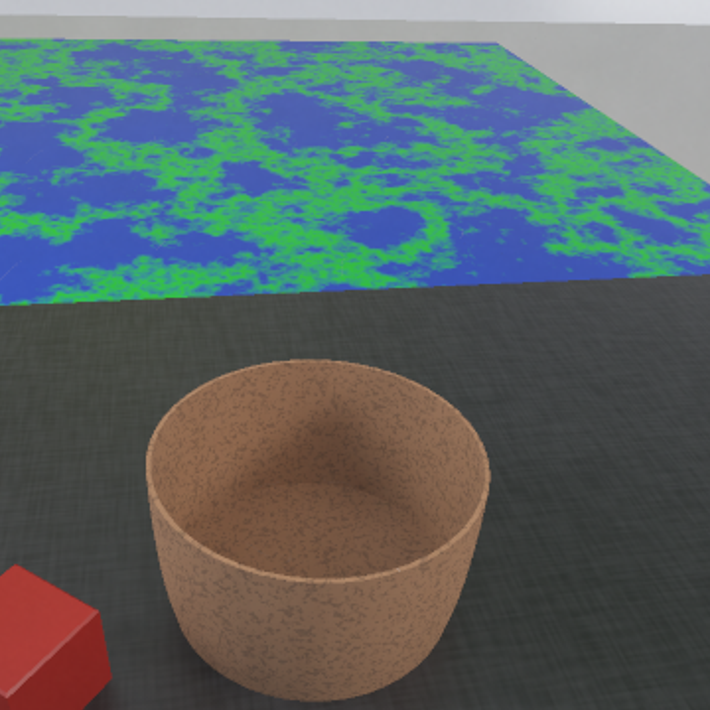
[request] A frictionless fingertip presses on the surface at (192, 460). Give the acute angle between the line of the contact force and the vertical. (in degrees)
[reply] 87
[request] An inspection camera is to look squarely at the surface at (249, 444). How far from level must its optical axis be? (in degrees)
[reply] 4
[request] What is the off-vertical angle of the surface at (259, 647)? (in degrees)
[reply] 4
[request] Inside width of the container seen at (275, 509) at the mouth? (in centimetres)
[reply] 10.0
